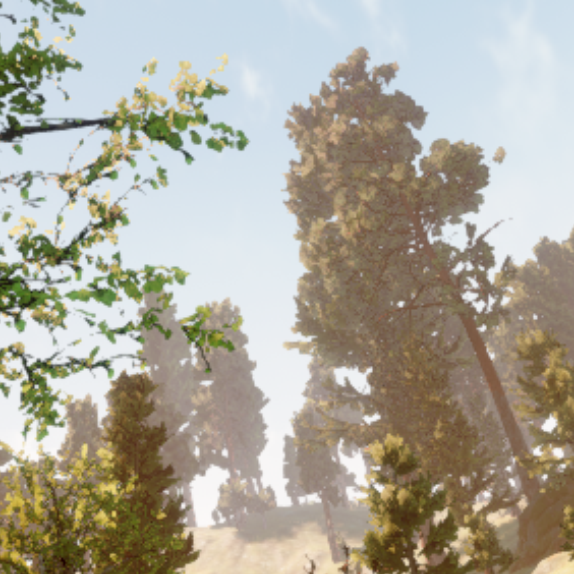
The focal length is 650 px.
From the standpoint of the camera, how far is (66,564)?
25.9 meters

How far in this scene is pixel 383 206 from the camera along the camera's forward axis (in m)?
72.9

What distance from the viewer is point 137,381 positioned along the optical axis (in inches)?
1829

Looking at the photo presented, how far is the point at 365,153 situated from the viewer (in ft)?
251

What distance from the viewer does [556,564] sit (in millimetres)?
44946

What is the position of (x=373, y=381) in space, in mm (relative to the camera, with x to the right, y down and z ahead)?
(9019, 10219, 67069)

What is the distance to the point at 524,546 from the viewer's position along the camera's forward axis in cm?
5764

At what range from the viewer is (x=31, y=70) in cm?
1074

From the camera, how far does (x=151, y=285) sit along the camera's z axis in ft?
33.0

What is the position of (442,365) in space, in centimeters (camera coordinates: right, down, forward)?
(1814, 953, 7508)

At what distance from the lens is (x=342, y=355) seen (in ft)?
260
